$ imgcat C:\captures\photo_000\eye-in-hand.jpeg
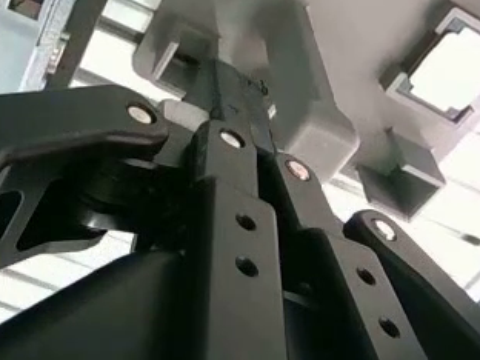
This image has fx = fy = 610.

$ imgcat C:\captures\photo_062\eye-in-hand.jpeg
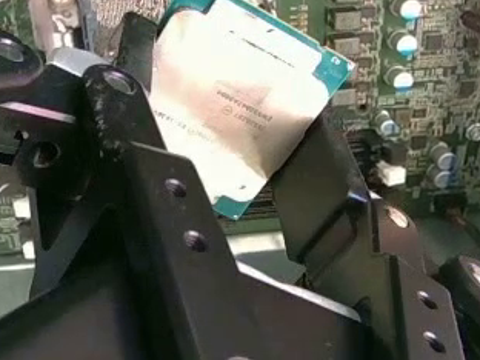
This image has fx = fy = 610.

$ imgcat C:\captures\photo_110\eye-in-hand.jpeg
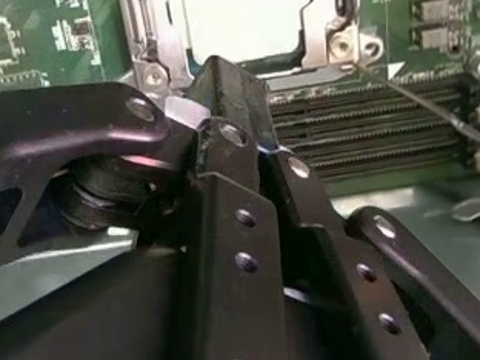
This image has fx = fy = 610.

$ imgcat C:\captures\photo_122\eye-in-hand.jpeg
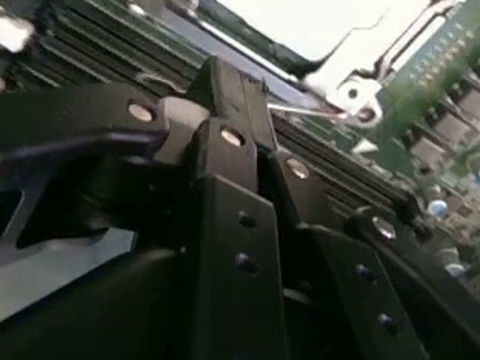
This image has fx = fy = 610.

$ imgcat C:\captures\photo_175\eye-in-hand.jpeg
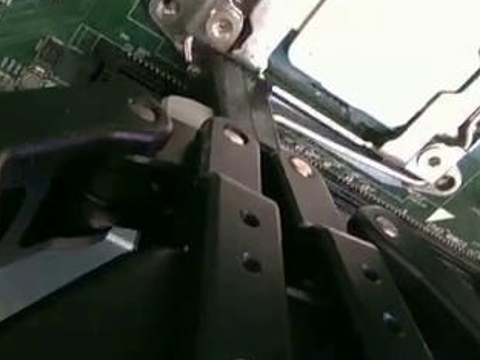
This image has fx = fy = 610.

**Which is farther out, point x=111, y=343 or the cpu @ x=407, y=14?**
That would be the cpu @ x=407, y=14.

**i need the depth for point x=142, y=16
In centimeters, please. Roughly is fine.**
Approximately 15 cm.

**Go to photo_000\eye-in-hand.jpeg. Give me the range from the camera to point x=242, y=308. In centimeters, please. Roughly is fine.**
Its depth is about 8 cm.

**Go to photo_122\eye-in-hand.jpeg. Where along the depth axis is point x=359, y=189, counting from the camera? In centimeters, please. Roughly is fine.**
It's roughly 22 cm from the lens.

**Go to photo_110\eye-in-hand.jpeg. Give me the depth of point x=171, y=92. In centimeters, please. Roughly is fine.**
About 23 cm from the camera.

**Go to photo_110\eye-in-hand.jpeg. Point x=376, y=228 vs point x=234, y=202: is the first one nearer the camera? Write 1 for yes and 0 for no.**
0

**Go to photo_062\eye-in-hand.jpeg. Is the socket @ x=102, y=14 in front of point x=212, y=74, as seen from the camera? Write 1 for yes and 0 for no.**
0

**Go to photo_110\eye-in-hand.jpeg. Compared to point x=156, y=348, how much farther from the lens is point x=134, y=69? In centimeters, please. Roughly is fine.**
About 15 cm further away.

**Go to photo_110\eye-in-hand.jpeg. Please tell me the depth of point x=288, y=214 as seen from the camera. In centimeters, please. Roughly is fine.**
12 cm, roughly.

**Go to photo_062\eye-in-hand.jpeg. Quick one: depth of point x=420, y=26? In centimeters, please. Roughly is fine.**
24 cm.

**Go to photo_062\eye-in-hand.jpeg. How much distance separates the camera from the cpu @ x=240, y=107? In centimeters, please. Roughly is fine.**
Maybe 15 cm.

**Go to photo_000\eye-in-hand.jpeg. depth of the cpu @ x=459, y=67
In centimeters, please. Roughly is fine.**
The cpu @ x=459, y=67 sits about 37 cm away.

